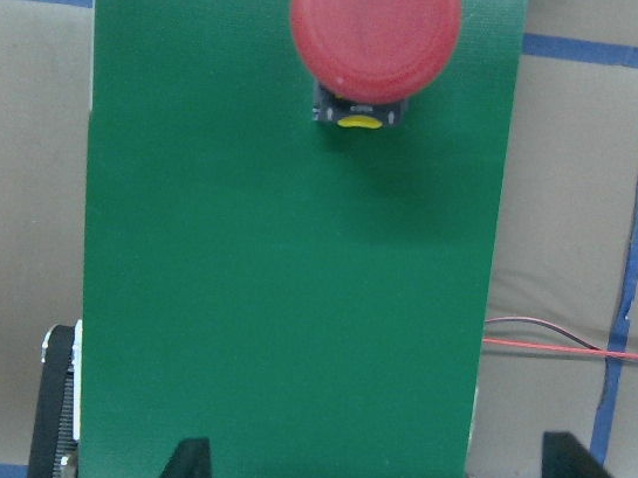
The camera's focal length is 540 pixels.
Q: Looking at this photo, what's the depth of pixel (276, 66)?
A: 19.3 centimeters
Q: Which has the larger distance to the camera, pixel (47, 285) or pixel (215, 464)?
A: Pixel (47, 285)
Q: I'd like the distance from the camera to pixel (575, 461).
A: 12.4 centimeters
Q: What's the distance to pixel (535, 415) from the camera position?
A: 28.8 centimeters
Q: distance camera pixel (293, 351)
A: 20.6 centimeters
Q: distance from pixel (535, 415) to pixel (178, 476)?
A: 22.5 centimeters
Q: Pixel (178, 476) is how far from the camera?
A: 12.4 centimeters
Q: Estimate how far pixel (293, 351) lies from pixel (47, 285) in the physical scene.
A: 14.2 centimeters
